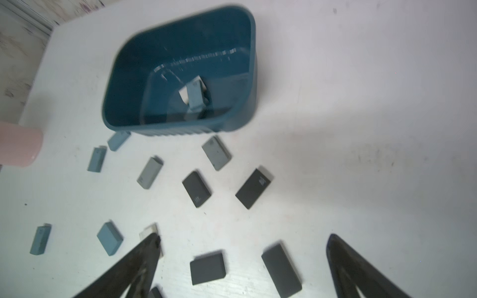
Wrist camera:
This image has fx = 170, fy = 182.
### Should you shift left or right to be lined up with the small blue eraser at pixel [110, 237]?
Left.

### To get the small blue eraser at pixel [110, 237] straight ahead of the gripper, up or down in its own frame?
Down.

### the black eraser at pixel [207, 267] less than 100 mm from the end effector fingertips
No.

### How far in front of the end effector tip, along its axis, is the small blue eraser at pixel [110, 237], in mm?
117 mm.

